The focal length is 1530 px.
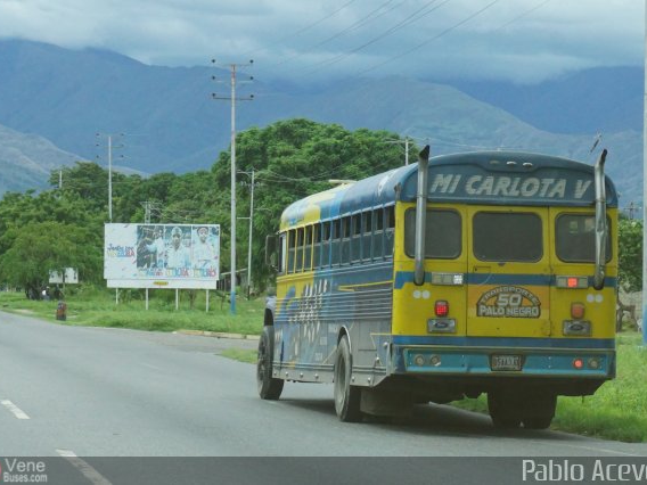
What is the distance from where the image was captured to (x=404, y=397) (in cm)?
1890

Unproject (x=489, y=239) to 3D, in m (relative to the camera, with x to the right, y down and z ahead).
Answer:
(1.94, -0.03, 17.91)

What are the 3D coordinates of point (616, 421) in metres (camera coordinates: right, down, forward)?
(3.55, 2.17, 18.54)

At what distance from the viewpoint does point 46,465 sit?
44.8 feet

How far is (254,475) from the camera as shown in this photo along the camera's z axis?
43.1 feet

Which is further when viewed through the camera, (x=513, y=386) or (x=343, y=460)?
(x=513, y=386)

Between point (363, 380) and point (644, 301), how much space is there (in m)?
21.5

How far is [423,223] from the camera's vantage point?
17588 millimetres

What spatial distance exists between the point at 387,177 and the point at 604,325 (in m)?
3.14

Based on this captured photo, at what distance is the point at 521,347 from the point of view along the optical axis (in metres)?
17.6

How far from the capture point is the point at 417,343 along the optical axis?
17495mm

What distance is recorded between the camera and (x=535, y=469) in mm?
13717

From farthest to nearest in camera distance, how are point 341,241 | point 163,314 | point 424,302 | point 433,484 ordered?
point 163,314 → point 341,241 → point 424,302 → point 433,484

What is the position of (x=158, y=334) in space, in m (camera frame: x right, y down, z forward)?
(-6.07, 3.38, 56.50)

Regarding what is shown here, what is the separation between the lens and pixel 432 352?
17463mm

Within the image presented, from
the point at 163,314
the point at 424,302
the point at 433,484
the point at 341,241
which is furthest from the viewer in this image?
the point at 163,314

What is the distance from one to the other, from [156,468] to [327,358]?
759cm

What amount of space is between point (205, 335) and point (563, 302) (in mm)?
39440

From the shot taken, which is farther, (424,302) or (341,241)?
(341,241)

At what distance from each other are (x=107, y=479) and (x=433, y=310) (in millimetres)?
5877

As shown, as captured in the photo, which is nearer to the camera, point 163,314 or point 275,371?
point 275,371

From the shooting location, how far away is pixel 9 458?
14.1m

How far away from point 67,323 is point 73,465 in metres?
53.3
